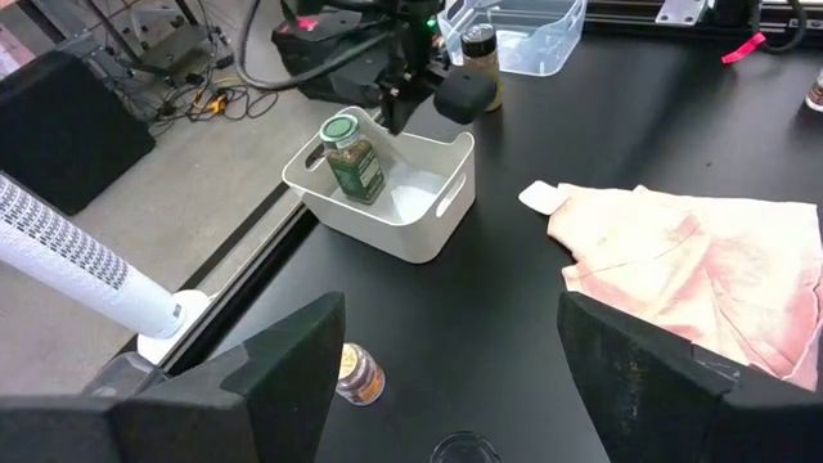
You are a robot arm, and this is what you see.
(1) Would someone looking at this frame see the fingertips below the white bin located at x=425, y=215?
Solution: yes
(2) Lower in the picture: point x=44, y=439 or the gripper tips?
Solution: point x=44, y=439
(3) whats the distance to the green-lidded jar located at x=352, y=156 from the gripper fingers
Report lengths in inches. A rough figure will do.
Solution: about 15in
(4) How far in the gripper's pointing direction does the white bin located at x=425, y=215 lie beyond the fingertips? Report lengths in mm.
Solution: about 281mm
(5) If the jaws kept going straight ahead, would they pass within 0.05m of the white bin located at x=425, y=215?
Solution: no
